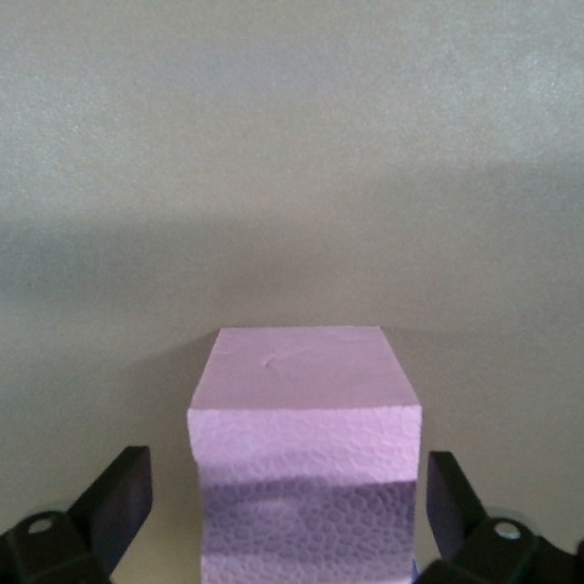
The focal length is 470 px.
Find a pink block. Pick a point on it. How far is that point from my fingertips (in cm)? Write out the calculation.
Where the fingertips would meet: pixel (290, 475), depth ≈ 16.4 cm
Pink block: pixel (304, 419), depth ≈ 11.8 cm
Forward = object depth - fingertip depth = 11.8 - 16.4 = -4.6 cm
Right of the fingertips ≈ 0.6 cm
Down from the fingertips ≈ -3.2 cm
Total distance = √(forward² + right² + down²) = √((-4.6)² + 0.6² + (-3.2)²) = 5.6 cm
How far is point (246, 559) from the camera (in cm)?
12.7
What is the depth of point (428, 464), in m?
0.15
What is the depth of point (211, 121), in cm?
15.7
